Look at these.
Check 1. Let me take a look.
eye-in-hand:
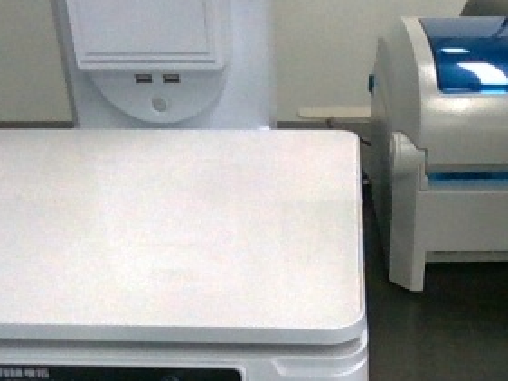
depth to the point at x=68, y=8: 62.5 centimetres
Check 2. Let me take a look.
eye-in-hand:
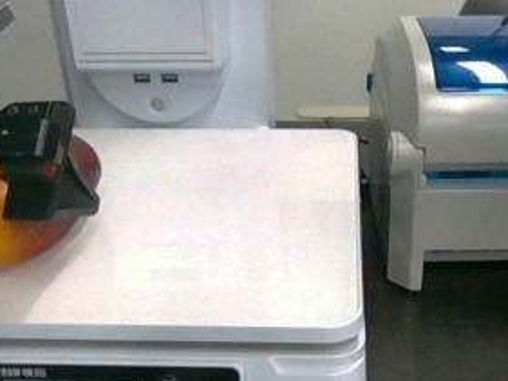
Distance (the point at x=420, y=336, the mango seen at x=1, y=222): 27.2 centimetres
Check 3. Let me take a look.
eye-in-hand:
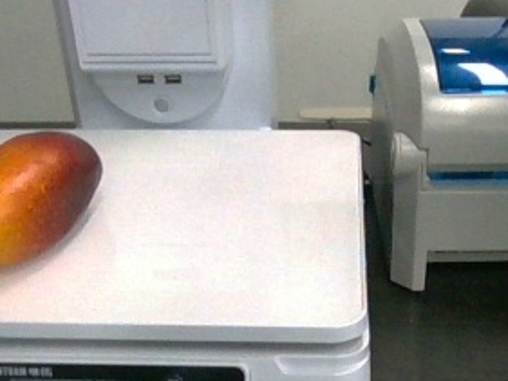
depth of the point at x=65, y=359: 36.1 centimetres
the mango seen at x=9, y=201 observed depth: 39.1 centimetres
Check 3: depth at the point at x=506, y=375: 44.0 centimetres
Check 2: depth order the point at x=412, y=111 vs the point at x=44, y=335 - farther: the point at x=412, y=111
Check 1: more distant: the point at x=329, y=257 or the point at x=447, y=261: the point at x=447, y=261
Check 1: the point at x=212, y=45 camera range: 62.0 centimetres
